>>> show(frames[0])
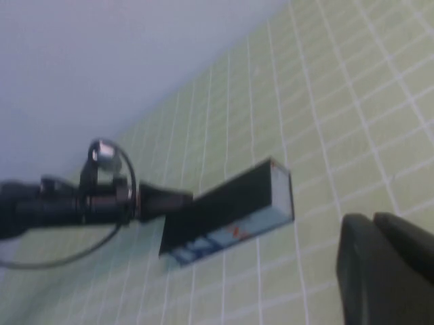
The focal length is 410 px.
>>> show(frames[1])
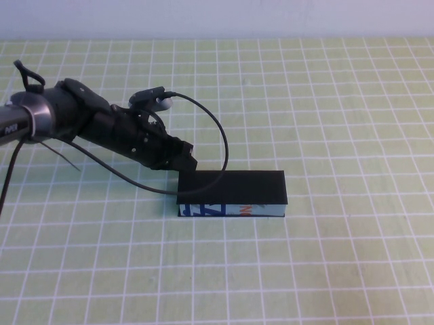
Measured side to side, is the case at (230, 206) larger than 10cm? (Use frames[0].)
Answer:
No
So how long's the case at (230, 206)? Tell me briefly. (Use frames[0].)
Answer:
Taking its longest dimension, the case at (230, 206) measures about 17.5cm.
